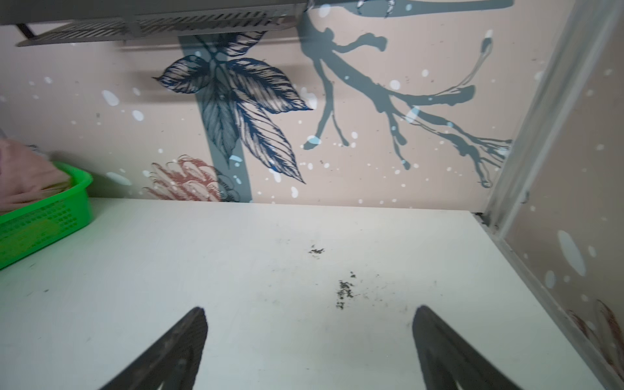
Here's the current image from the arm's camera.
Q: Depth to the white tabletop seen at x=270, y=253, please. Give it in centimetres. Just the number.
A: 41.7
Q: So how far away from us is the spot at pixel x=71, y=74 in this picture? Give it in centimetres. Just the number.
A: 47.1
Q: What's farther from the viewpoint: the spot at pixel x=510, y=312 or the spot at pixel x=270, y=368?
A: spot at pixel x=510, y=312
Q: Has the spot at pixel x=227, y=72 got more than 20cm of space between it and the camera? Return a boolean.
A: True
Q: How far back from the lens is the spot at pixel x=132, y=21? Give it in centimetres. Just the number.
A: 26.2
Q: Where along the depth axis is the spot at pixel x=387, y=60, counting from the camera? Give it in centimetres. Just the number.
A: 39.2
Q: please estimate depth for the spot at pixel x=135, y=354
Give it in centimetres. Just the number.
A: 28.3
